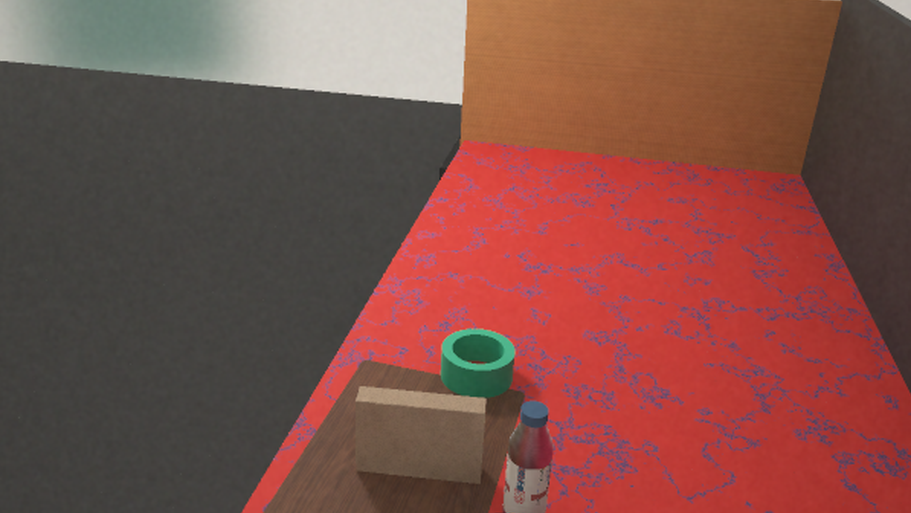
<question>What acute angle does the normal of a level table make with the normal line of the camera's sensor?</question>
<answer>63°.</answer>
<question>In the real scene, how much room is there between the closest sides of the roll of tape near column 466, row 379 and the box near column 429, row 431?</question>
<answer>14cm.</answer>
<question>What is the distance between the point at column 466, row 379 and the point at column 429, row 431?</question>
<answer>18cm.</answer>
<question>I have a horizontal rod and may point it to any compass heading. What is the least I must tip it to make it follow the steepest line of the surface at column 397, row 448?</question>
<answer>90°.</answer>
